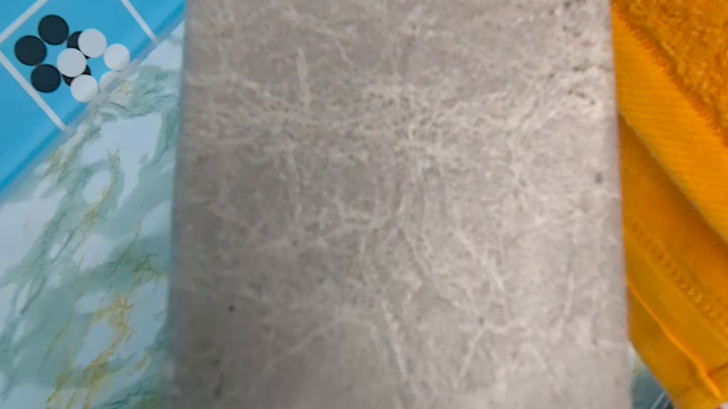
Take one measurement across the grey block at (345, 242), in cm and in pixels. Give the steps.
Physical span ≈ 6.1 cm
Edges: (176, 242), (620, 242)
Span in the image = 620 − 176 = 444 px
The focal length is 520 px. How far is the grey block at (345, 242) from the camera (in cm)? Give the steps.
Distance = focal length × physical span ÷ span in the image = 520 × 6.1 ÷ 444 = 7.1 cm
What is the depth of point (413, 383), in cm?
6.8
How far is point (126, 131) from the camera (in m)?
0.452
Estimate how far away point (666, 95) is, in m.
0.108
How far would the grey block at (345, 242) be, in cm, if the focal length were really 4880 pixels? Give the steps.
Distance = focal length × physical span ÷ span in the image = 4880 × 6.1 ÷ 444 = 67.0 cm
